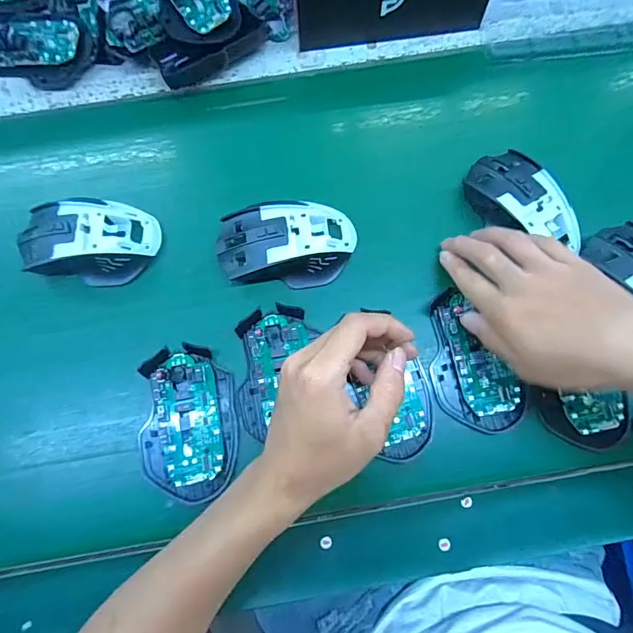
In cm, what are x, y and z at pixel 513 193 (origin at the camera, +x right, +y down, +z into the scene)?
(16.1, -10.0, 35.5)

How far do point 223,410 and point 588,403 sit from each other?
28.5 centimetres

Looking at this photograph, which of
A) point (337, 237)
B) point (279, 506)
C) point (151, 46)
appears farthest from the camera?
point (151, 46)

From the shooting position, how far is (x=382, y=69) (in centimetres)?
43.4

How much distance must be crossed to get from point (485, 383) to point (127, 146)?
1.265 feet

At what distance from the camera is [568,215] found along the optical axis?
0.36 meters

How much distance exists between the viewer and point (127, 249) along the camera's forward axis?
36.7 centimetres

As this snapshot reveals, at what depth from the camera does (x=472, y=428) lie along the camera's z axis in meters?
0.34

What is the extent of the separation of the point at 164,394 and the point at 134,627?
14.9 cm

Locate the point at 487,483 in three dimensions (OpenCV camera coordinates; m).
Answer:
(0.132, 0.129, 0.336)

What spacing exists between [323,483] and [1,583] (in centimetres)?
28.6

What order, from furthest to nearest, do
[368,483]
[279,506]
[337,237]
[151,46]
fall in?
1. [151,46]
2. [337,237]
3. [368,483]
4. [279,506]

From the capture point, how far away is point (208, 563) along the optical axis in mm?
263

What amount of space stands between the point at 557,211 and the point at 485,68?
0.575ft

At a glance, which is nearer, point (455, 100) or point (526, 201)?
point (526, 201)

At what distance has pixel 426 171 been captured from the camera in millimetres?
422

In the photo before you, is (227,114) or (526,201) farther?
(227,114)

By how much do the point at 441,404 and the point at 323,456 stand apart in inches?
5.26

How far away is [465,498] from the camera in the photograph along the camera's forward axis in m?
0.33

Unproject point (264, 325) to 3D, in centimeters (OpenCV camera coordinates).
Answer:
(-4.2, 0.7, 35.6)

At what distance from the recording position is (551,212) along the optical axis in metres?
0.36

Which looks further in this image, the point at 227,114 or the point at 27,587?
the point at 227,114

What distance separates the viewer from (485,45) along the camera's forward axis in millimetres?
434
